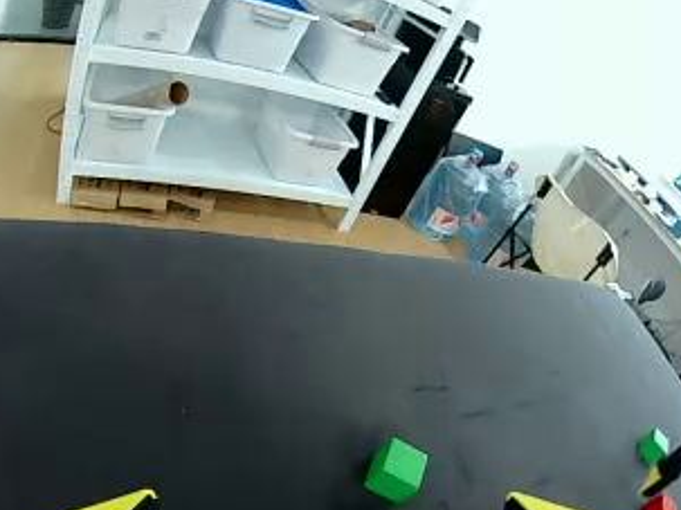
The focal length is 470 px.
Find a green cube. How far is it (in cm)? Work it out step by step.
Pixel: (396, 470)
Edges: (384, 498), (410, 445)
Size in the image = √((410 - 384)² + (498 - 445)²) = 59 px
Physical size ≈ 4.1 cm
Distance from the camera = focal length · physical size / size in the image = 470 · 4.1 / 59 = 32.7 cm
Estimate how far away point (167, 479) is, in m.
0.26
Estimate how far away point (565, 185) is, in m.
2.62
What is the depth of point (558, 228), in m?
1.61
